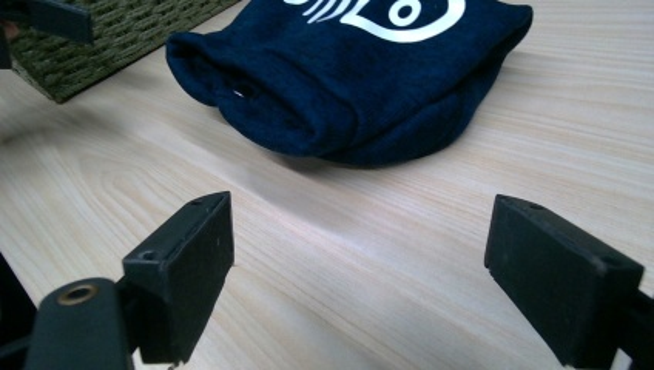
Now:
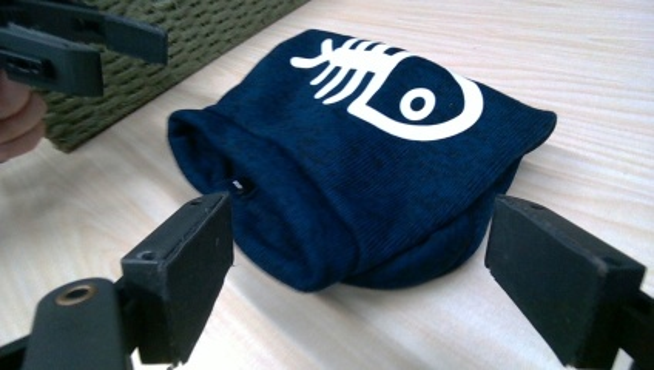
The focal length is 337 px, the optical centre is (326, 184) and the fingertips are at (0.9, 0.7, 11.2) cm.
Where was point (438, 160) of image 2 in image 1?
[426, 53]
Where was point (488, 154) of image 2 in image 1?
[471, 39]
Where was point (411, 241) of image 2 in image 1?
[404, 112]
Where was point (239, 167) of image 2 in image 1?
[239, 68]
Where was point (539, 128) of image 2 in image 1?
[517, 14]
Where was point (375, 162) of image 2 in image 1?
[368, 58]
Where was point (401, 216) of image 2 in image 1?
[395, 96]
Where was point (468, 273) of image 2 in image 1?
[458, 150]
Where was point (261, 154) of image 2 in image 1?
[260, 56]
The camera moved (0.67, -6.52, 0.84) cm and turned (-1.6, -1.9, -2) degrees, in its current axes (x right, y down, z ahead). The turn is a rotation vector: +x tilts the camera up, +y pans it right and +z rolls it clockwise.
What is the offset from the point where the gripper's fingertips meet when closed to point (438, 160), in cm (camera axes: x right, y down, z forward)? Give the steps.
Same point in image 1: (426, 53)
Lens distortion: small
Without the rotation = (426, 53) rotated by (1.6, 1.9, 2) degrees = (444, 44)
Disparity in y = 44 − 160 = -116 px
Pixels from centre = 44 − 184 = -140 px
Depth = (focal length × move down − pixels from centre × move ahead) / disparity = (337 × (-6.52) − (-140) × 0.84) / (-116) = (-2197.24 − (-117.6)) / (-116) = -2079.64 / (-116) = 17.9 cm
Right of the camera = (x − centre x) × depth / focal length = (438 − 326) × 17.9 / 337 = 5.9 cm
Down from the camera = (y − centre y) × depth / focal length = (160 − 184) × 17.9 / 337 = -1.3 cm
From the fingertips = (right, down, depth) − fingertips = (5.9, -1.3, 17.9) − (0.9, 0.7, 11.2) = (5.0, -2.0, 6.7) cm
Between the fingers? no
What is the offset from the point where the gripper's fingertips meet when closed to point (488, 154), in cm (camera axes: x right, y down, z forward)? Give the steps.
Same point in image 1: (471, 39)
Lens distortion: small
Without the rotation = (471, 39) rotated by (1.6, 1.9, 2) degrees = (492, 31)
Disparity in y = 31 − 154 = -123 px
Pixels from centre = 31 − 184 = -153 px
Depth = (focal length × move down − pixels from centre × move ahead) / disparity = (337 × (-6.52) − (-153) × 0.84) / (-123) = (-2197.24 − (-128.52)) / (-123) = -2068.72 / (-123) = 16.8 cm
Right of the camera = (x − centre x) × depth / focal length = (488 − 326) × 16.8 / 337 = 8.1 cm
Down from the camera = (y − centre y) × depth / focal length = (154 − 184) × 16.8 / 337 = -1.5 cm
From the fingertips = (right, down, depth) − fingertips = (8.1, -1.5, 16.8) − (0.9, 0.7, 11.2) = (7.2, -2.2, 5.6) cm
Between the fingers? no
